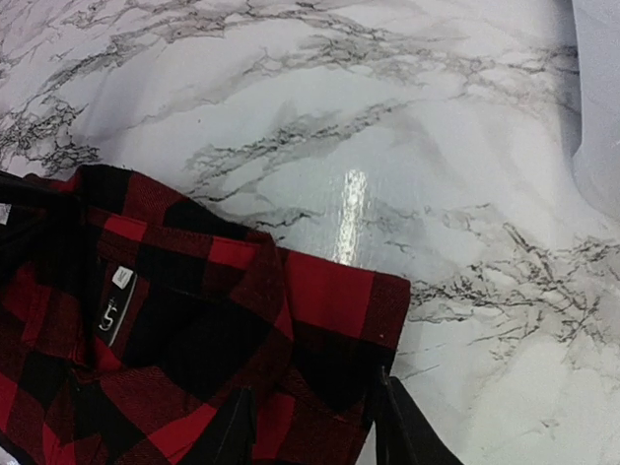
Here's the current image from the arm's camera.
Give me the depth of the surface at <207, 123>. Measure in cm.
About 19.2 centimeters
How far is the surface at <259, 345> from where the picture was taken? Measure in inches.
About 5.0 inches
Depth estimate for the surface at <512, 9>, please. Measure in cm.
About 18.3 centimeters
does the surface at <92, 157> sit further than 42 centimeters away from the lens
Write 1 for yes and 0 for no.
0
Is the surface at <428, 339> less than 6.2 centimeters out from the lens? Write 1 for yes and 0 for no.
0
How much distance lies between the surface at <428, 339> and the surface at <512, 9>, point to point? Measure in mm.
About 238 millimeters
